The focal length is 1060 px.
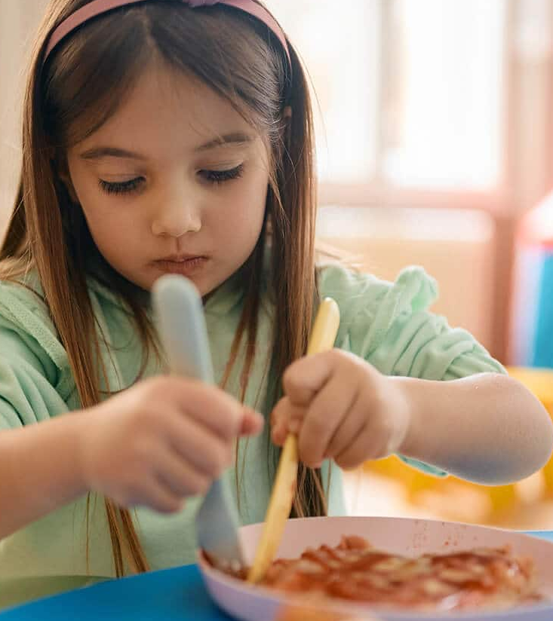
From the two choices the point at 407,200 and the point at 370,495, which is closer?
the point at 370,495

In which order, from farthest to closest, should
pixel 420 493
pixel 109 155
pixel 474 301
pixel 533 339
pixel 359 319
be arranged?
pixel 474 301 > pixel 533 339 > pixel 420 493 > pixel 359 319 > pixel 109 155

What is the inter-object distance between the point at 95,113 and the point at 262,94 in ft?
0.48

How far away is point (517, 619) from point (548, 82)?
13.6 ft

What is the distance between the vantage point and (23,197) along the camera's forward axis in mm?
974

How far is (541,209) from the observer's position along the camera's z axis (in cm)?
389

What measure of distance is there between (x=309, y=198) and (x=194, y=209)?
0.22 m

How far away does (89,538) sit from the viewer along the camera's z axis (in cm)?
88

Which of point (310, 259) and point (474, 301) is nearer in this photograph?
point (310, 259)

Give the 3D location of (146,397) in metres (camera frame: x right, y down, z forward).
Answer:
(-0.06, 0.04, 0.49)

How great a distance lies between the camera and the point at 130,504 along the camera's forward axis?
0.52 m

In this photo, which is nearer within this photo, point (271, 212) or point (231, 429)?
point (231, 429)

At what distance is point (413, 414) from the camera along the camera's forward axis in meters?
0.75

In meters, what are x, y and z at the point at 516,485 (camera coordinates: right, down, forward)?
(0.62, 0.46, 2.75)

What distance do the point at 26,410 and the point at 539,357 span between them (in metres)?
2.90

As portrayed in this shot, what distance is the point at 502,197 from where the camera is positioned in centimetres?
431

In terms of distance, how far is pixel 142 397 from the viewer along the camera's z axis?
489 millimetres

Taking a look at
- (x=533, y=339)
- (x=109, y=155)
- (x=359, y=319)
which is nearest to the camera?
(x=109, y=155)

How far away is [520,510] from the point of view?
2.63 m

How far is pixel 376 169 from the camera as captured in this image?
407 centimetres

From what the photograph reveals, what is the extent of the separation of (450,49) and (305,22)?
705 millimetres

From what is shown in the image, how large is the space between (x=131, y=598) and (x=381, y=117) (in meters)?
3.66

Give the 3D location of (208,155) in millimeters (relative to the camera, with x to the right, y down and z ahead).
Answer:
(-53, -120, 826)
